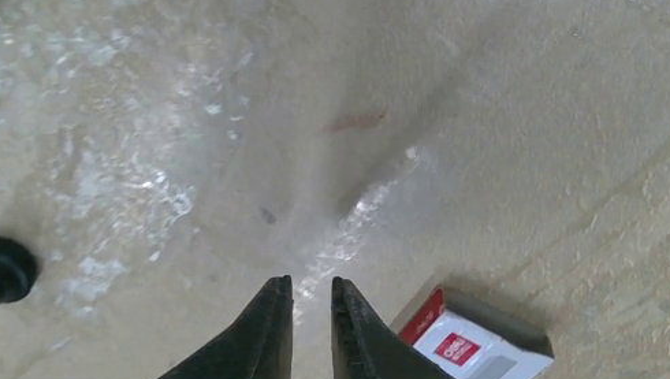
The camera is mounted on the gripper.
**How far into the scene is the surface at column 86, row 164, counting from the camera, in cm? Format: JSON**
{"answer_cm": 15.4}

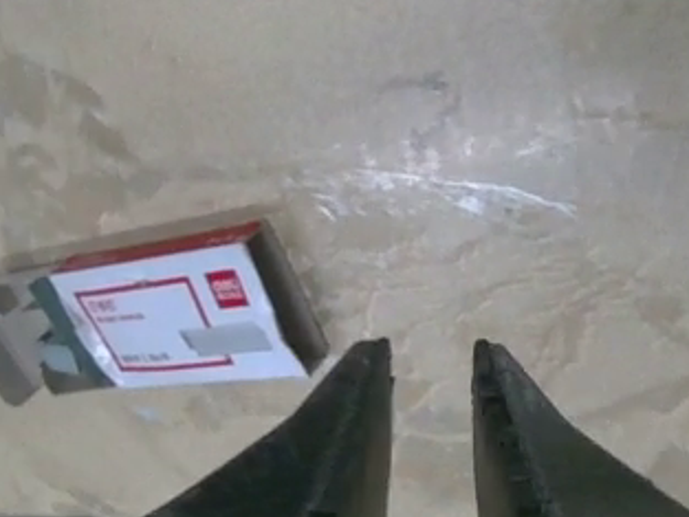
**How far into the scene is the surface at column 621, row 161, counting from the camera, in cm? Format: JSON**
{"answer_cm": 18.4}

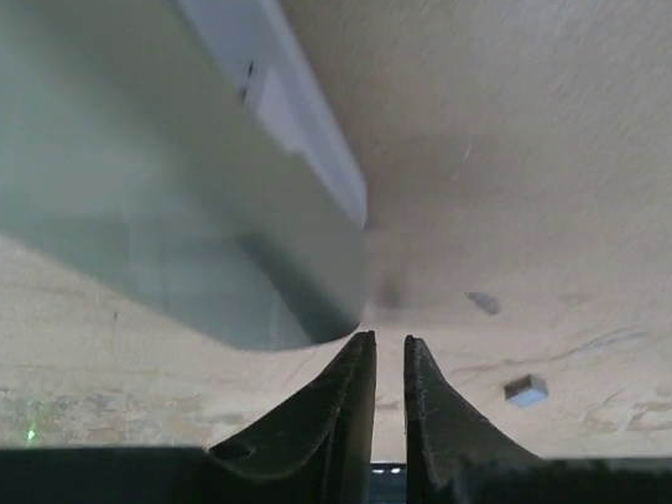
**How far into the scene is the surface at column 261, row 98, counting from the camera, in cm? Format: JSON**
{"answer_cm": 9.7}

